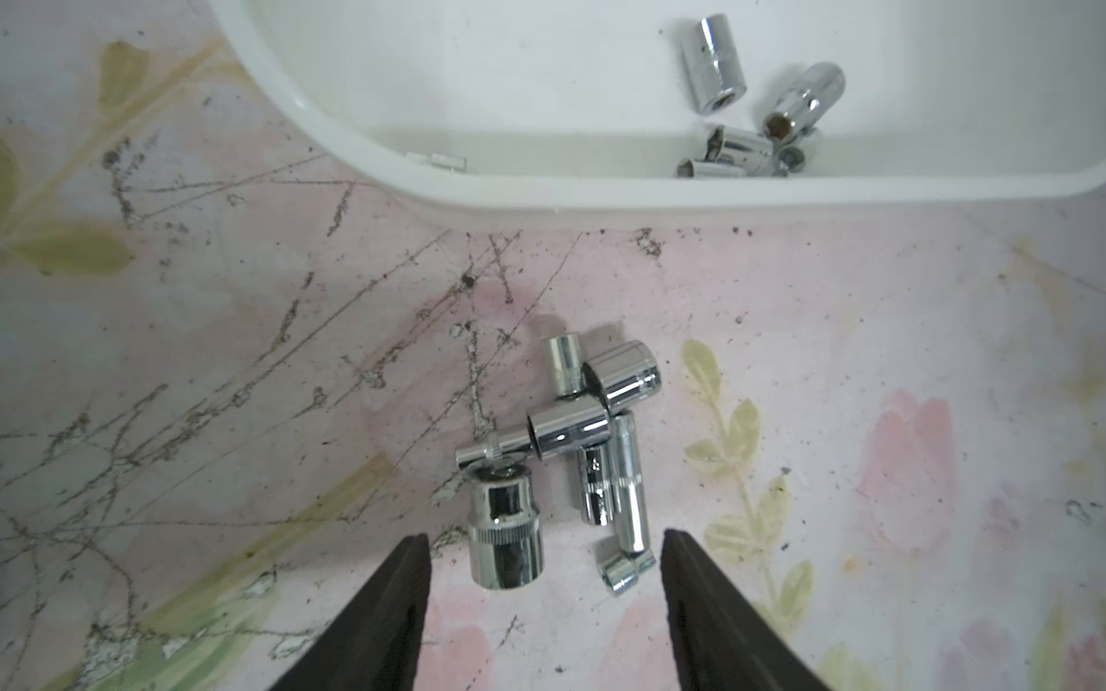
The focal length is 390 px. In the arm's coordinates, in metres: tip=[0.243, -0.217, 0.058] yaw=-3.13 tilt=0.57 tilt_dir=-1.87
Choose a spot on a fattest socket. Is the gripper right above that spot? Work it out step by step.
Fattest socket: pixel (505, 526)
Spot straight below the gripper: (531, 516)
Offset right in the picture: about -0.008 m
Offset up in the picture: about -0.002 m
Picture right, in the arm's axes = (cos(yaw), sin(yaw)) = (cos(-3.13), sin(-3.13)) = (-1.000, -0.012)
Picture up, in the arm's axes = (-sin(yaw), cos(yaw)) = (0.012, -1.000)
Move = offset right * picture right + offset up * picture up = -0.008 * (-1.000, -0.012) + (-0.002) * (0.012, -1.000) = (0.008, 0.002) m
Target = tip + move = (0.243, -0.217) + (0.008, 0.002) = (0.251, -0.215) m
Distance to move = sqrt(0.008^2 + 0.002^2) = 0.008 m
Lined up (within 0.02 m)? 0.008 < 0.02, so yes
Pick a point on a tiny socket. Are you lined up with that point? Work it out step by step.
Tiny socket: pixel (621, 575)
Spot straight below the gripper: (531, 516)
Offset right in the picture: about 0.034 m
Offset up in the picture: about -0.024 m
Picture right, in the arm's axes = (cos(yaw), sin(yaw)) = (cos(-3.13), sin(-3.13)) = (-1.000, -0.012)
Picture up, in the arm's axes = (-sin(yaw), cos(yaw)) = (0.012, -1.000)
Move = offset right * picture right + offset up * picture up = 0.034 * (-1.000, -0.012) + (-0.024) * (0.012, -1.000) = (-0.034, 0.024) m
Target = tip + move = (0.243, -0.217) + (-0.034, 0.024) = (0.209, -0.193) m
Distance to move = sqrt((-0.034)^2 + 0.024^2) = 0.042 m
Lined up (within 0.02 m)? 0.042 >= 0.02, so no
